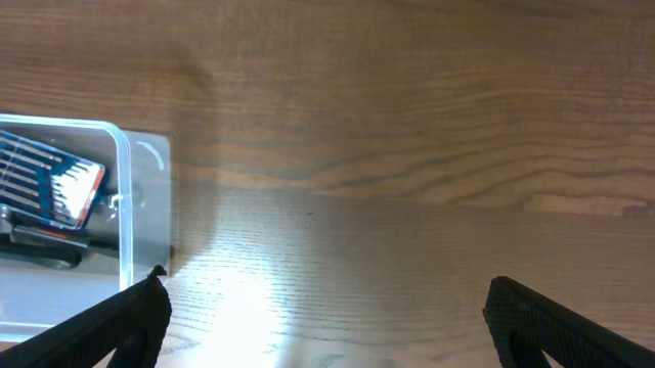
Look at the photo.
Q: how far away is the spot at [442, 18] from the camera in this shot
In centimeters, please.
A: 32.3 cm
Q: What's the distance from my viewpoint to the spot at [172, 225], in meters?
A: 0.360 m
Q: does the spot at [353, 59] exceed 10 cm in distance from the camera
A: yes
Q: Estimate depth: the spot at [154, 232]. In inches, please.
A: 14.2 in
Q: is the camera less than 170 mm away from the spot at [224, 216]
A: no
